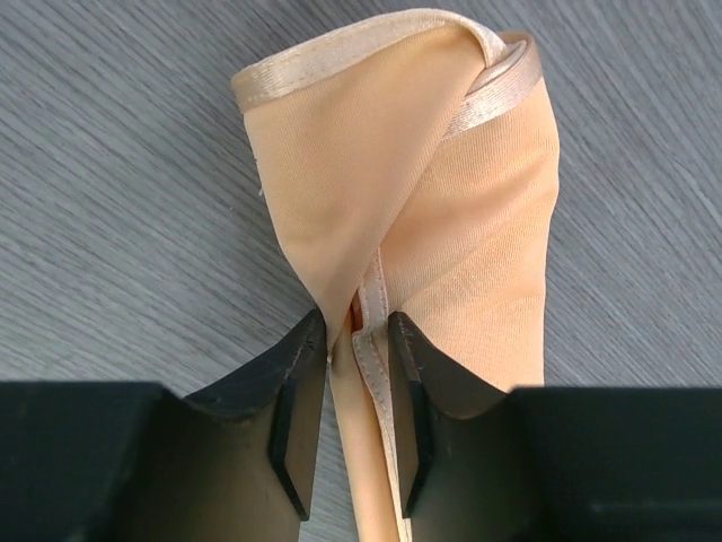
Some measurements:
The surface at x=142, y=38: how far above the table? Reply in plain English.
Its height is 0.0 cm.
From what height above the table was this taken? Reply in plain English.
The camera is at 13.8 cm.
